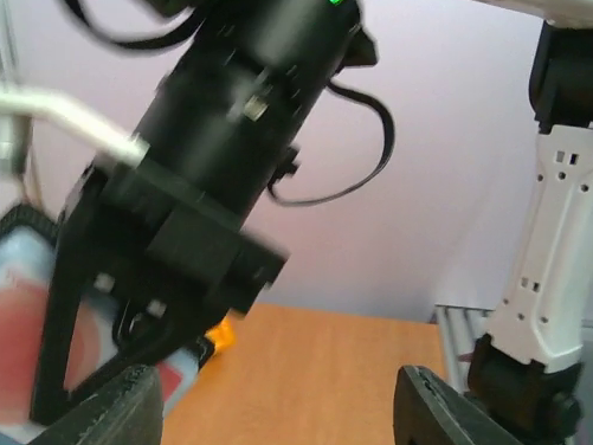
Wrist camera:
(1) What is the Euclidean distance between point (421,211) and point (440,389)? I need it in millimetres. No need to be exact. Return JSON.
Solution: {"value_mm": 655}
(2) Okay, point (420,393) versus point (529,1): which one's closer to the camera? Return JSON.
Solution: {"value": "point (420,393)"}
(3) How far is point (437,200) from where the picture was taken? I need it in millimetres. No need to be exact. Return JSON.
Solution: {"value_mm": 705}
(4) What's the depth of point (123,89) in this frame? I need it in millimetres. No need to be exact. Return JSON.
Solution: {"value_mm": 730}
(5) How much depth separates point (440,389) from point (421,211)? I need it in millimetres. No need to be exact. Return JSON.
Solution: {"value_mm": 632}
(6) Straight-line distance, point (437,200) to point (123,89)? I need it in millimetres. No need to be exact. Return JSON.
Solution: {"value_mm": 521}
(7) distance from camera to point (72,172)? I need it in millimetres. No need to be exact. Return JSON.
Solution: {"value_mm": 797}
